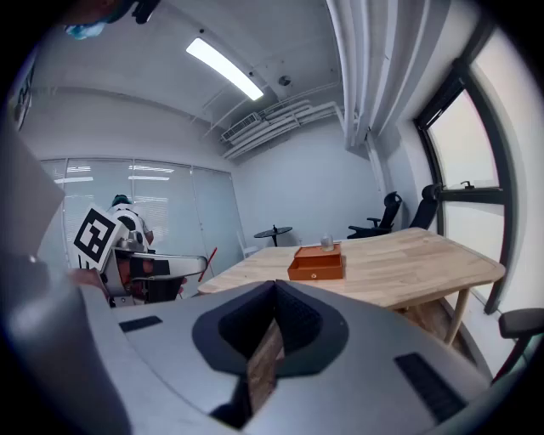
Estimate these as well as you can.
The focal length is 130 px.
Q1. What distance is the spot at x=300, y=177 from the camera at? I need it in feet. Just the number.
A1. 8.3

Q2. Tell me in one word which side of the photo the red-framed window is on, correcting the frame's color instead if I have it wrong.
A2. Black

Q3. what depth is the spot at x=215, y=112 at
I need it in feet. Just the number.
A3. 7.1

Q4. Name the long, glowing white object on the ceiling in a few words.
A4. A ceiling light

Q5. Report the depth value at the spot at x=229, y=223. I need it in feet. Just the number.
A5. 9.3

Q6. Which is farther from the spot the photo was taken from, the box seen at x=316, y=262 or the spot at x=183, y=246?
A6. spot at x=183, y=246

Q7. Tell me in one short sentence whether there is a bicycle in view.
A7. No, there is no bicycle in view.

